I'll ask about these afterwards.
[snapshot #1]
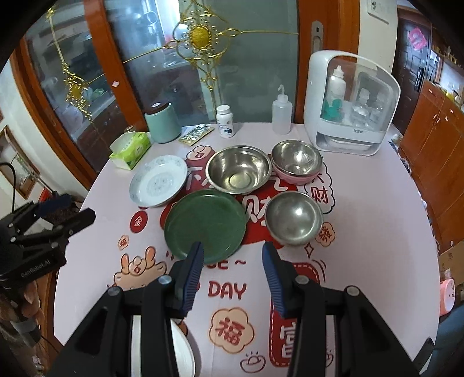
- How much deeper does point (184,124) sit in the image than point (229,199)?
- 270mm, approximately.
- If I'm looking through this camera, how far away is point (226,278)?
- 313mm from the camera.
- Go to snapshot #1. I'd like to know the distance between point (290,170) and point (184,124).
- Straight line: 477mm.
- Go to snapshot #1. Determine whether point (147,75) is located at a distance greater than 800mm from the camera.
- No.
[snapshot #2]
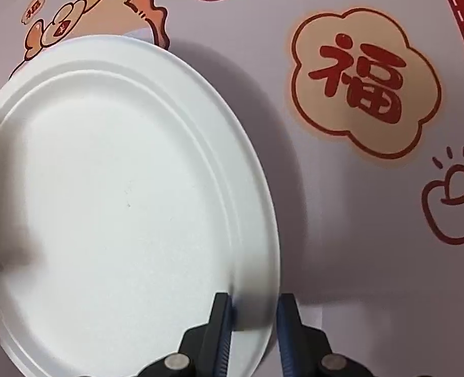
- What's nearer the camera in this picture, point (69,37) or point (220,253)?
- Closer: point (220,253)
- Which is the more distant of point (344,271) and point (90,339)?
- Point (90,339) is deeper.
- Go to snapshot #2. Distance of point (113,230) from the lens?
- 151mm, roughly.
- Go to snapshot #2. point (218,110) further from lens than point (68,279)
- No.
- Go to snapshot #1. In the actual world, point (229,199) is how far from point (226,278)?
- Looks like 165mm.
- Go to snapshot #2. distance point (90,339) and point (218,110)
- It's about 145mm.
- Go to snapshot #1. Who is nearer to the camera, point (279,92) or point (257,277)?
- Point (257,277) is closer to the camera.
